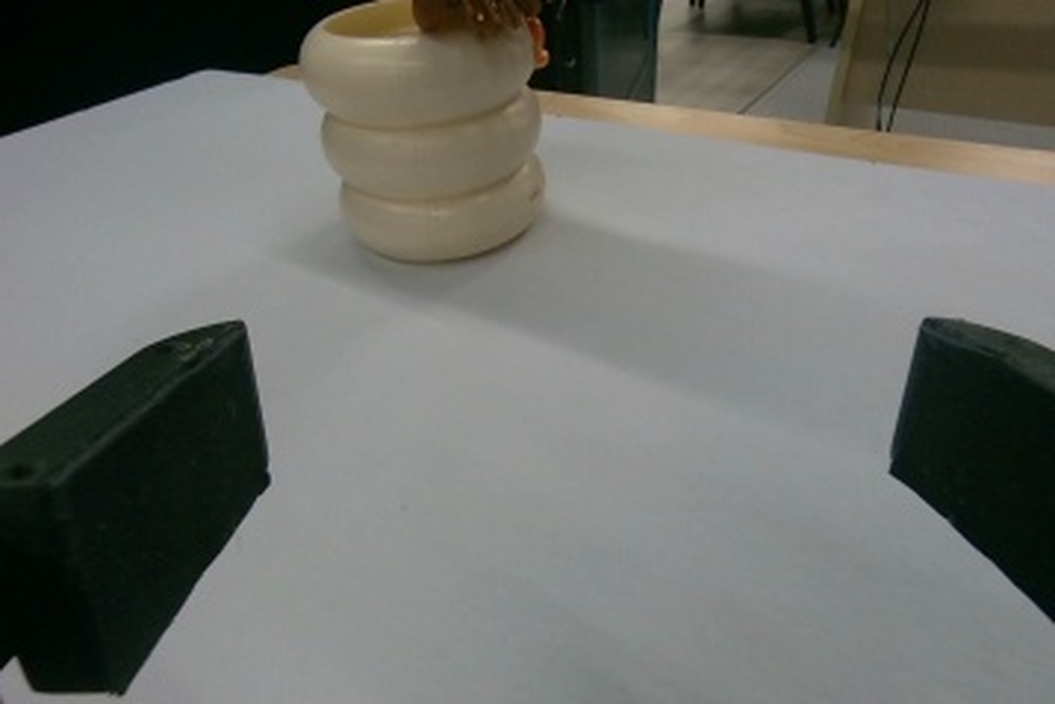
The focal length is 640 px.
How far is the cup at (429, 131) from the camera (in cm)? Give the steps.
Actual span ~ 9.6 cm
Opposite edges: (322, 131), (537, 131)
Span in the image = 537 - 322 = 215 px
Depth = focal length * actual span / span in the image = 640 * 9.6 / 215 = 28.6 cm
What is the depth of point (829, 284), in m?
0.27
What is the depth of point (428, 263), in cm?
30.9
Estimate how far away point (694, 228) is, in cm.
31.5
